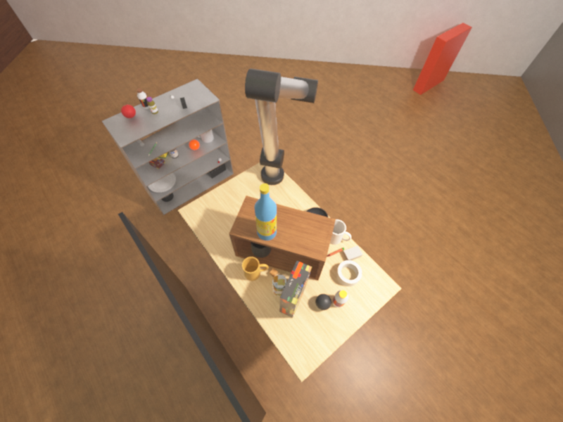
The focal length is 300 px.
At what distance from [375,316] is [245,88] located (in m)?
1.75

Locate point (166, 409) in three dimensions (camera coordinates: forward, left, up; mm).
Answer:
(1787, 681, -1177)

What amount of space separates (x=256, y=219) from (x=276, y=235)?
0.15 m

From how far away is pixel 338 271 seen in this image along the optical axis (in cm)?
129.5

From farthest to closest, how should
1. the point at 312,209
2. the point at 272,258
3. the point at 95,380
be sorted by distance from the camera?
the point at 95,380 > the point at 312,209 > the point at 272,258

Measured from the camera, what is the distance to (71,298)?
2.12m

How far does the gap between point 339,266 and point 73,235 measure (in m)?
2.16

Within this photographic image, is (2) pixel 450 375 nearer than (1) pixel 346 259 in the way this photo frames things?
No

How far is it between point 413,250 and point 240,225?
1.67 m

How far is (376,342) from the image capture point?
6.545 ft

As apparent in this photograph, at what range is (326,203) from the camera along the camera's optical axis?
255.8cm

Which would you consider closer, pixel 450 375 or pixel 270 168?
pixel 270 168

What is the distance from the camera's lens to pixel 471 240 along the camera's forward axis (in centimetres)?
239.6

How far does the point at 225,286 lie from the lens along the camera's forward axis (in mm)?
2175

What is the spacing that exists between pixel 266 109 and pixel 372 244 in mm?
1621

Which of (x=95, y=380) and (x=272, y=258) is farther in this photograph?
(x=95, y=380)

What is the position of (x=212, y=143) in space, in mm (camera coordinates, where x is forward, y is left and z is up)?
(2356, 536, 530)

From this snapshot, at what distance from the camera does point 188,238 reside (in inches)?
93.36

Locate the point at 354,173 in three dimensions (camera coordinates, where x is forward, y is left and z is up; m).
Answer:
(2.732, -0.660, 0.341)

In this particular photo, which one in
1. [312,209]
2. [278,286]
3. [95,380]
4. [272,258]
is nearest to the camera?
[278,286]

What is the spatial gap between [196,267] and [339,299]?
1.36 m

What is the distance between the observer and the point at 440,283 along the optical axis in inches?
87.01

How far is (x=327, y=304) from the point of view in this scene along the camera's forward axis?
3.973 feet
